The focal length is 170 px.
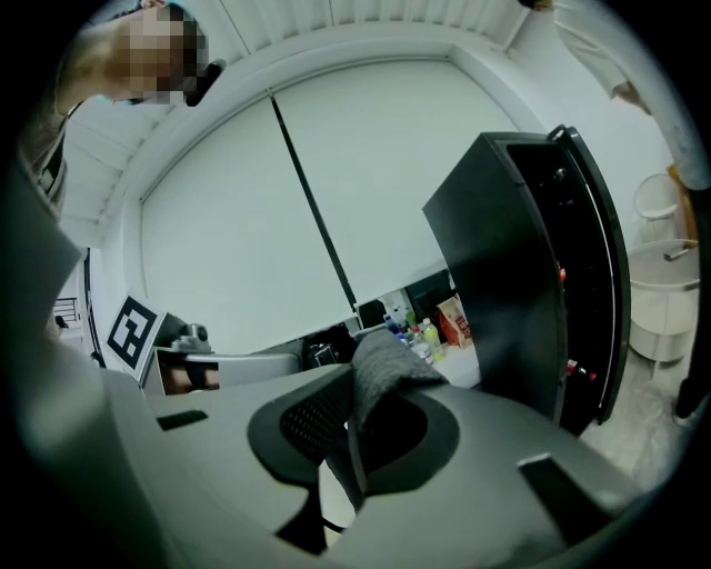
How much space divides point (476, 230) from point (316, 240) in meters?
0.67

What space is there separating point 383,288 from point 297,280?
0.42 meters

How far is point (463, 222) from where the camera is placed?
14.25 inches

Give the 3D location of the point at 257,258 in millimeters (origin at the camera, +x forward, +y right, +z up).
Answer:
(819, -531, 129)

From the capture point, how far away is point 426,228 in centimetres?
77.1

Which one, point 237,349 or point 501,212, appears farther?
point 237,349

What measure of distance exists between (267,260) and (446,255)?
0.82 metres

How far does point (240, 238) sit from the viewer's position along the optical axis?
82.4cm

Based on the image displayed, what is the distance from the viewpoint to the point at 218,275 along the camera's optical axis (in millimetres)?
835

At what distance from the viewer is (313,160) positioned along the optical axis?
0.80m

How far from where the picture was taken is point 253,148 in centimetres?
81.8

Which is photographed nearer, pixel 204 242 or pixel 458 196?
pixel 458 196

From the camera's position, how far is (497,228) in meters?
0.27

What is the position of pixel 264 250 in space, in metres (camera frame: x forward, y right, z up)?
(0.816, -0.483, 0.168)

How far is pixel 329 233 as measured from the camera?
79.5cm

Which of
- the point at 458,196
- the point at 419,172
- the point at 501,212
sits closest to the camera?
the point at 501,212

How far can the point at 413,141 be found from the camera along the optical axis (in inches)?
30.20

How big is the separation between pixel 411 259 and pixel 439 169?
0.54 metres

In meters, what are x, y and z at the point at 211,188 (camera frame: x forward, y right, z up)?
(0.837, -0.979, 0.636)

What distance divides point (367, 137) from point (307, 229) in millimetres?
639

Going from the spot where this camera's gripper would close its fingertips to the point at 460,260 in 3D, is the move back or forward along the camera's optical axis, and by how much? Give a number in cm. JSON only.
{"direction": "forward", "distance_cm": 33.5}

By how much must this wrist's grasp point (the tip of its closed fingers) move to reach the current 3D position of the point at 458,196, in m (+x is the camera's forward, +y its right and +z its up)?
(0.229, 0.246, 0.257)

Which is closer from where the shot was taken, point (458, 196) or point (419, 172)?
point (458, 196)

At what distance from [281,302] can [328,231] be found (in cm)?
42.9

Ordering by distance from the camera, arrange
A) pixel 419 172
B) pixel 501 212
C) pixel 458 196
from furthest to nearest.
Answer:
pixel 419 172 > pixel 458 196 > pixel 501 212

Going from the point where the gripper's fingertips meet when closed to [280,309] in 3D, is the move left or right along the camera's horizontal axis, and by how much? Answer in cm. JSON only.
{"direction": "left", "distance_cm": 38.3}

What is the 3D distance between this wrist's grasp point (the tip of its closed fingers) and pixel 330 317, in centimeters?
71.5
